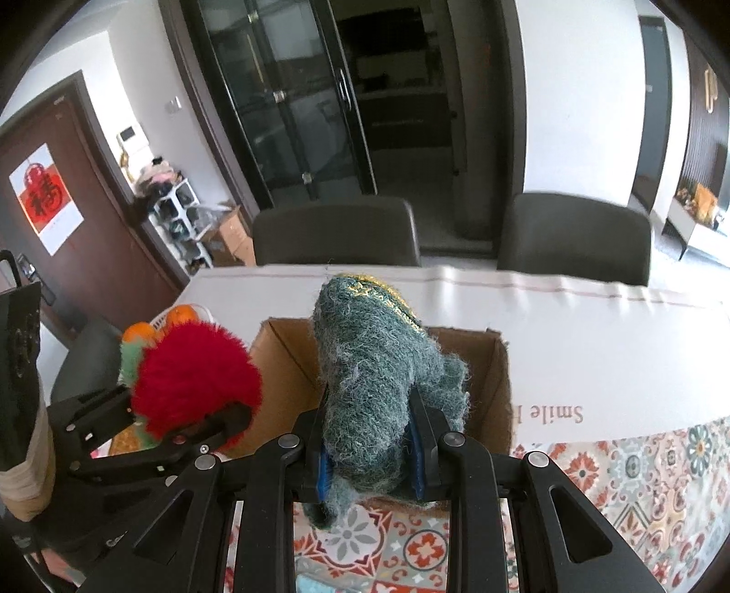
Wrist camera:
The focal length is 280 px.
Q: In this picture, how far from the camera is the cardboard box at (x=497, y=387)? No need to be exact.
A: 22 cm.
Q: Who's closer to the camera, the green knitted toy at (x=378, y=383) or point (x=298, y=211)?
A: The green knitted toy at (x=378, y=383).
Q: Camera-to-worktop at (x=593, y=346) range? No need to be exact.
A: 33 cm.
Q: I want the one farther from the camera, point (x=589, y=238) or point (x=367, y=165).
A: Point (x=367, y=165).
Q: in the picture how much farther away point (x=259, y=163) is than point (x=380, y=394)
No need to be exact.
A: 130 cm.
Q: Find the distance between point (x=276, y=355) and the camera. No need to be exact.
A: 30 cm.
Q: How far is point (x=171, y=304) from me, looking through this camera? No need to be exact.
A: 180 cm.
